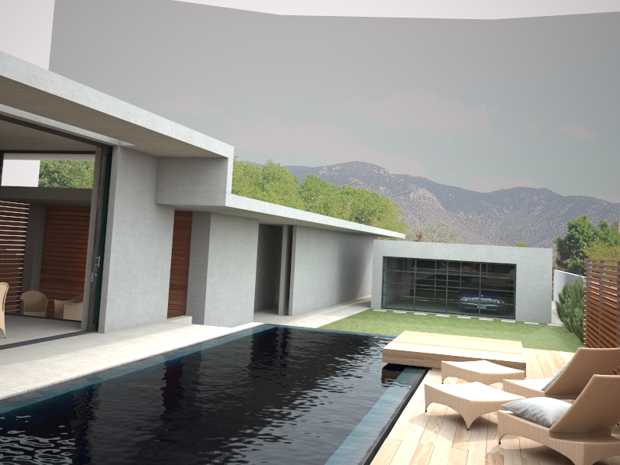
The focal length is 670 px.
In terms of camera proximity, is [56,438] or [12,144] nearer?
[56,438]

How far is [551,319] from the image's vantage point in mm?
27495

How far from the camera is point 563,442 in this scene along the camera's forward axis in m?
5.69

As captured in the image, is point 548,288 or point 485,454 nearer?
point 485,454

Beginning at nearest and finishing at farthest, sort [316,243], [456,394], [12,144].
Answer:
[456,394] → [12,144] → [316,243]

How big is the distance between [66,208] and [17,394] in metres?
10.8

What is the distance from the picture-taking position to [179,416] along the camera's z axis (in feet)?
21.7

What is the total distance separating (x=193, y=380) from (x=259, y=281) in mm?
15280

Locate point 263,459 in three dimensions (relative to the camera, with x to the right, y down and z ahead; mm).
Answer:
(-377, 1791, 5509)

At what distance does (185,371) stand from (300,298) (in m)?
14.5

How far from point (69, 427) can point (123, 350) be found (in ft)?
13.4

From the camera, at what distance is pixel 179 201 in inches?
509

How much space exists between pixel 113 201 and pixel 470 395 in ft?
23.5

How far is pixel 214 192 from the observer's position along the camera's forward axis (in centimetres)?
1273

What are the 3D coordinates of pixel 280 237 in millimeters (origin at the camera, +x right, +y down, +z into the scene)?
(-1121, 163, 25631)

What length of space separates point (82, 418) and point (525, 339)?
16.1 meters

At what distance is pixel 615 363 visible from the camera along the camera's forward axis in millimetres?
7396

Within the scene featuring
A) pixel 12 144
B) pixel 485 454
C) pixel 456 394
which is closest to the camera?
pixel 485 454

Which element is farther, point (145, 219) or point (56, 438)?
point (145, 219)

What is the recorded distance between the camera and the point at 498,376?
27.9 ft

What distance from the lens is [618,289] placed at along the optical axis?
940 cm

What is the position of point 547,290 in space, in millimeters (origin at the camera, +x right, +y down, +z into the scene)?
(8887, 2145, 26036)

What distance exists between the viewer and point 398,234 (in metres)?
34.6
